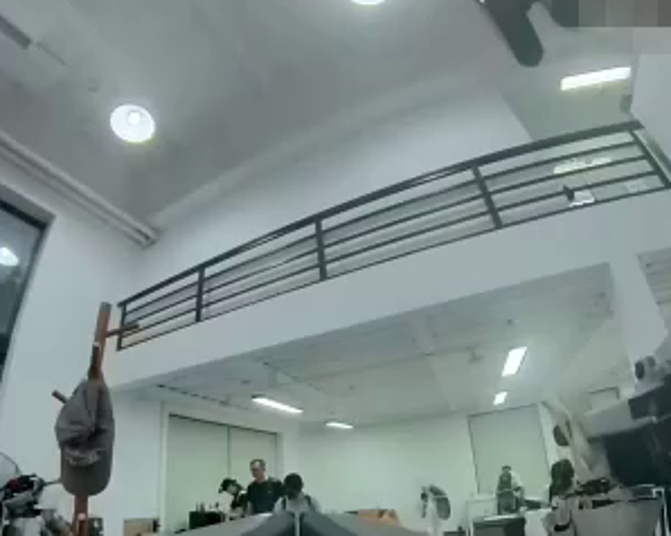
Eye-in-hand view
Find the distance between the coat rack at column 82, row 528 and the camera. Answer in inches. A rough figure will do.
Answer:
19 in
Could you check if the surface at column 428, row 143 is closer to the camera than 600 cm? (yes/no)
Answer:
yes
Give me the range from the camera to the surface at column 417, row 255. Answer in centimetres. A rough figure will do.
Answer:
266 cm
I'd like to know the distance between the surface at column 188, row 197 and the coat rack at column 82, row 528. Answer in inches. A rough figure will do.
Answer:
187 in
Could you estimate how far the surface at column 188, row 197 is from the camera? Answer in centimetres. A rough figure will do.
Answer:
468 cm
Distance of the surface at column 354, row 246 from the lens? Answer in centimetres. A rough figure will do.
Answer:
320 cm
